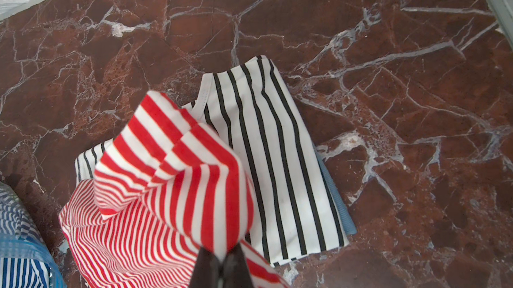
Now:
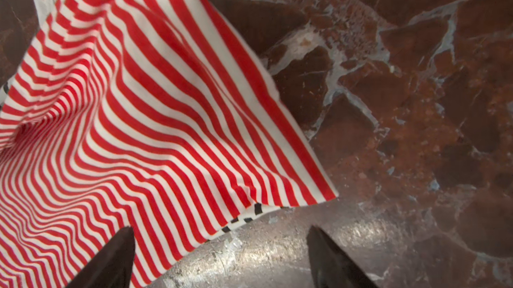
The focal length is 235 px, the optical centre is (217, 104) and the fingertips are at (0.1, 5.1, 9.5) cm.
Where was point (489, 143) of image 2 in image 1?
[461, 222]
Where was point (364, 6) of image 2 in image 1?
[389, 128]
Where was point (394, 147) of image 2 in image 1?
[406, 217]
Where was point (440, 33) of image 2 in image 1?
[432, 152]
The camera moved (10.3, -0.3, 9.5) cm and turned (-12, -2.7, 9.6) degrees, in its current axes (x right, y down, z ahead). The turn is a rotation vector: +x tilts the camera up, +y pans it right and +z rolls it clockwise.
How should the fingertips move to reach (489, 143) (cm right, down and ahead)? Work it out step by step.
In image 1: (461, 222)
Lens distortion: small, but non-square pixels can throw off triangulation
Depth by eye ≈ 13.4 cm
Right of the camera = (x - centre x) × depth / focal length = (489 - 217) × 13.4 / 235 = 15.5 cm
Down from the camera = (y - centre y) × depth / focal length = (143 - 104) × 13.4 / 235 = 2.2 cm
From the fingertips = (right, down, depth) - fingertips = (15.5, 2.2, 13.4) - (0.1, 5.1, 9.5) = (15.4, -2.9, 3.9) cm
Between the fingers? no
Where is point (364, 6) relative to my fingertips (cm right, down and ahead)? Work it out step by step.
In image 1: (389, 128)
Lens distortion: small
Corrected for the turn = (389, 128) rotated by (12, 2.7, -9.6) degrees = (407, 47)
Disparity in x = 407 - 364 = 43 px
Pixels from centre = 407 - 217 = 190 px
Depth = (focal length × move right - pixels from centre × move ahead) / disparity = (235 × 10.3 - 190 × 9.5) / 43 = (2420.5 - 1805) / 43 = 615.5 / 43 = 14.3 cm
Right of the camera ≈ 8.9 cm
Down from the camera ≈ -5.6 cm
From the fingertips = (right, down, depth) - fingertips = (8.9, -5.6, 14.3) - (0.1, 5.1, 9.5) = (8.8, -10.7, 4.8) cm
Between the fingers? no
